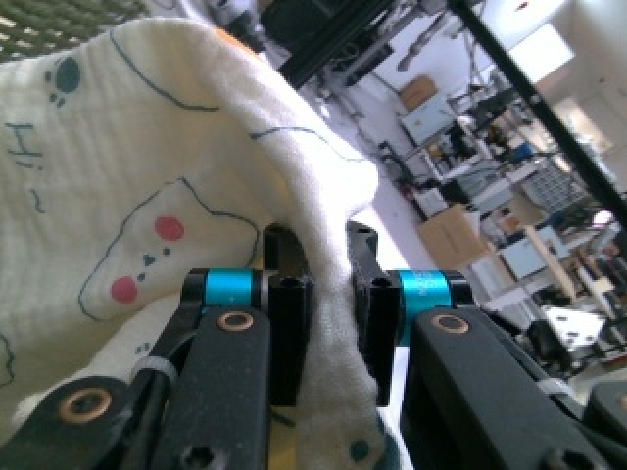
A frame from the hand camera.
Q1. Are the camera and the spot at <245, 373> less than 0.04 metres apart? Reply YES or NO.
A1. NO.

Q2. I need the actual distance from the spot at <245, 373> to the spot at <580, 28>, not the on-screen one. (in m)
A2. 6.11 metres.

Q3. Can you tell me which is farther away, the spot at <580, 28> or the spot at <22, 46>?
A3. The spot at <580, 28>.

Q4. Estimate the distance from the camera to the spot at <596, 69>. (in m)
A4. 4.85 metres.

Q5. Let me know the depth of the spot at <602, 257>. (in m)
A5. 4.28 metres.

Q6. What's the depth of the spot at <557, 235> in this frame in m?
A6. 4.09 metres.

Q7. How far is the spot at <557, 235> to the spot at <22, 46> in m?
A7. 4.53 metres.

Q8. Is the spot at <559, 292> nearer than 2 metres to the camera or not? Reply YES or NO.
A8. NO.

